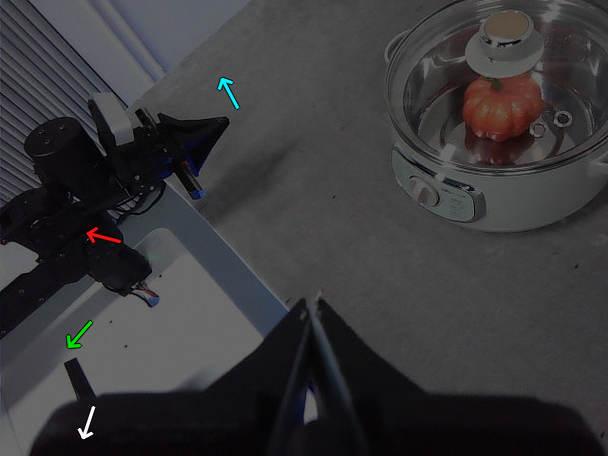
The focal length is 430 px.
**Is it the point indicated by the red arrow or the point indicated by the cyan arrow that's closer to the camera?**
The point indicated by the red arrow.

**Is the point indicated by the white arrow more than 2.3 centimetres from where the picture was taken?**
Yes.

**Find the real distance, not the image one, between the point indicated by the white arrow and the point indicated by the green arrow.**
65.6 centimetres.

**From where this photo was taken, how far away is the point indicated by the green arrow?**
60.9 centimetres.

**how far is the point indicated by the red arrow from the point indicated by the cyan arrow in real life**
42.9 centimetres.

